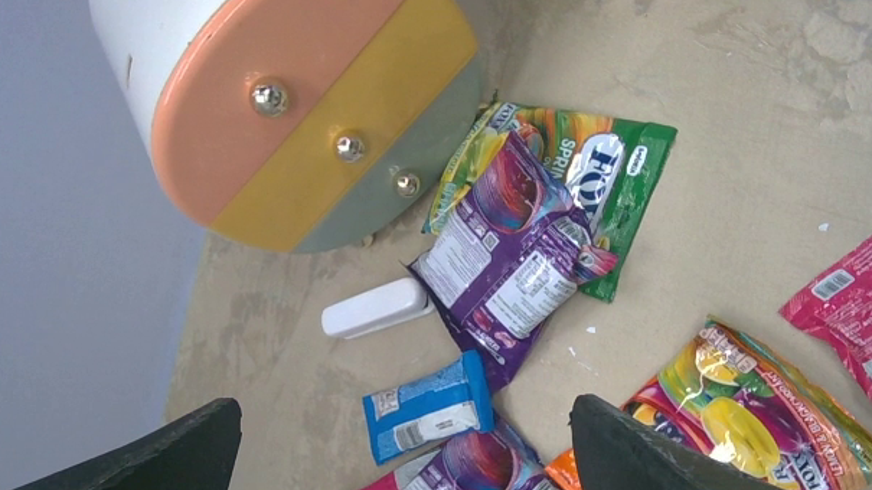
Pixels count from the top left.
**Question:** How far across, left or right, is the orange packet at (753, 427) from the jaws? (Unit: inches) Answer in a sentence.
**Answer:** The arm's lateral step to align the jaws with the orange packet at (753, 427) is 8.1 inches right.

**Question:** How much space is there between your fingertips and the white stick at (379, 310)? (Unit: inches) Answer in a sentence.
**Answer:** The separation between the fingertips and the white stick at (379, 310) measures 13.1 inches.

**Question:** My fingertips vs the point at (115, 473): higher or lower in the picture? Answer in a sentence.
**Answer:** The fingertips are higher in the picture.

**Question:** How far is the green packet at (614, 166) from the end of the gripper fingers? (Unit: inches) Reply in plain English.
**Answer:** Straight-line range from the fingertips to the green packet at (614, 166): 13.3 inches.

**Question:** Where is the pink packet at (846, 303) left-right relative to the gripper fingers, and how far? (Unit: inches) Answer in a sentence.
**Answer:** Measured sideways from the fingers, the position of the pink packet at (846, 303) is 10.5 inches right.

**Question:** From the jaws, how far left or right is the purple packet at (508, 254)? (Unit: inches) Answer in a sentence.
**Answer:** The off-center distance of the purple packet at (508, 254) from the gripper centerline is 2.5 inches right.

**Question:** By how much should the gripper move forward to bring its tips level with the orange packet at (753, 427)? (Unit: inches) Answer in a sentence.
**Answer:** Counting only the direction the gripper points, the orange packet at (753, 427) is ahead of the jaw tips by 3.8 inches.

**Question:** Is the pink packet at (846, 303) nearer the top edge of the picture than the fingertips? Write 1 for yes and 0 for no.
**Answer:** 1.

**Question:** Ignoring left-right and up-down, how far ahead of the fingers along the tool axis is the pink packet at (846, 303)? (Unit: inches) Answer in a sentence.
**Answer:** Only counting the approach direction, the pink packet at (846, 303) is forward of the fingertip plane by 6.1 inches.

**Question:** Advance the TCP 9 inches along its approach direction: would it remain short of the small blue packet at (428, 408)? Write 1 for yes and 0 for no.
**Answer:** 0

